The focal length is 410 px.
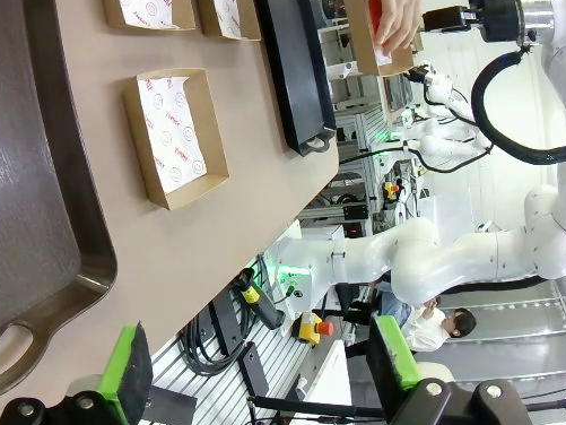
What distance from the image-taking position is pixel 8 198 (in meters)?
0.265

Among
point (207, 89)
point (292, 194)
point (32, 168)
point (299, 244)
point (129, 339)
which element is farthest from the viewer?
point (299, 244)

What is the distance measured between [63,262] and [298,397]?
95.1cm

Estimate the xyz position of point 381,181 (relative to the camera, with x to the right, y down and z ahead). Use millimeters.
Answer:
(603, -187, 2453)

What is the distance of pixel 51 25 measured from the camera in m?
0.278

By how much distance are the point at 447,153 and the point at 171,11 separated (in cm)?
210.6

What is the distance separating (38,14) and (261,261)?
727mm

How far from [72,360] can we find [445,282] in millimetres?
746

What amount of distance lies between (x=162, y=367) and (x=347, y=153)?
201.4 cm

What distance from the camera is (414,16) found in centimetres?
45.7

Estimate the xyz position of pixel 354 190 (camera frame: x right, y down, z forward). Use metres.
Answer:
(0.440, -0.134, 2.493)

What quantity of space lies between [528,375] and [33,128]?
3878mm

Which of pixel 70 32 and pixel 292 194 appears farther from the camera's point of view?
pixel 292 194

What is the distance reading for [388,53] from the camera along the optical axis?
0.488 metres

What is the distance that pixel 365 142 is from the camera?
2.380m

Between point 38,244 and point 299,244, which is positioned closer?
point 38,244

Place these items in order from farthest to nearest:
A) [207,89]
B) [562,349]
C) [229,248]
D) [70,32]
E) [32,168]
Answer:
[562,349], [229,248], [207,89], [70,32], [32,168]

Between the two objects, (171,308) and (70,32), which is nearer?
(70,32)

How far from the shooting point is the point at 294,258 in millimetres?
1017

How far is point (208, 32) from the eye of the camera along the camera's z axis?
1.767 ft

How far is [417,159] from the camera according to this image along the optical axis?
2952mm

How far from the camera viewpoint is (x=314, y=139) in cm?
88.0

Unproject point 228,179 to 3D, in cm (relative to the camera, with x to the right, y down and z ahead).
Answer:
(-7.6, -4.7, 57.0)
